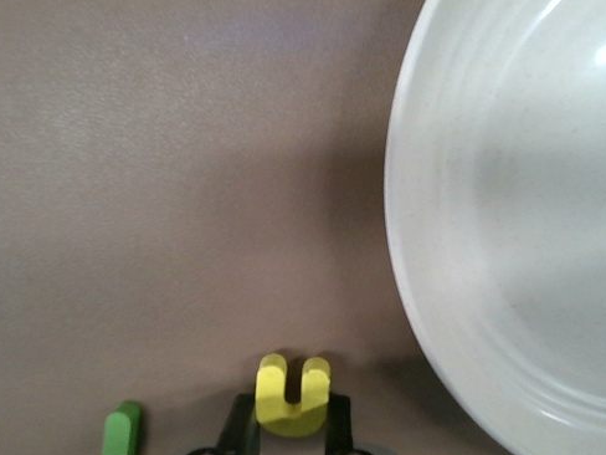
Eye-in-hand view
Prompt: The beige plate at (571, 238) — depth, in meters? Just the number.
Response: 0.141

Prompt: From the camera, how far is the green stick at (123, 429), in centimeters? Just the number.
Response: 15.9

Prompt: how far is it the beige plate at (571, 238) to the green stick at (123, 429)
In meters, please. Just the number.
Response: 0.156

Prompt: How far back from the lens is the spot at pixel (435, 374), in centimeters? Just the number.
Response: 15.7

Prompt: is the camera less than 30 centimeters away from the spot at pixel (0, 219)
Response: Yes.

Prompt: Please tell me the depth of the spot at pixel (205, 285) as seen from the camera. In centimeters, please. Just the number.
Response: 15.6

